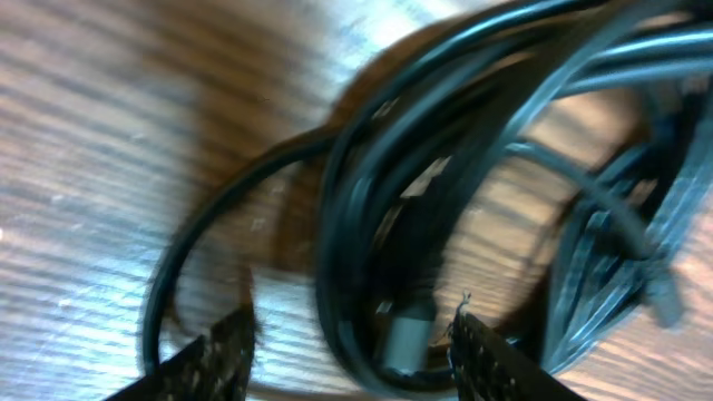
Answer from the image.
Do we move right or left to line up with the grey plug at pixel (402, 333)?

I'm going with right.

